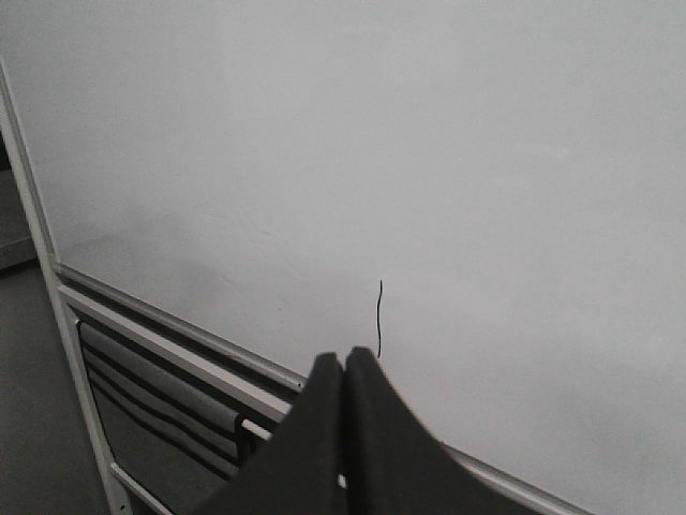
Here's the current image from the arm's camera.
Q1. Give me the depth of the surface at (109, 314). Reply in plain English.
A1. Its depth is about 750 mm.

Q2. Find the distance between the surface at (84, 40) and the camera. Reply in plain English.
A2. Approximately 557 mm.

Q3. Estimate how far from the lens the surface at (509, 45) is. Reply in plain English.
A3. It's roughly 284 mm from the lens.

Q4. depth of the surface at (142, 453)
Reply in plain English.
A4. Looks like 844 mm.

Q5. What is the distance between the camera and the surface at (293, 277)? Reply in plain English.
A5. Around 467 mm.

Q6. Camera distance of the surface at (84, 442)? Reply in plain English.
A6. It's about 1093 mm away.

Q7. For this image, determine the depth of the surface at (642, 33). Reply in plain English.
A7. Close to 243 mm.

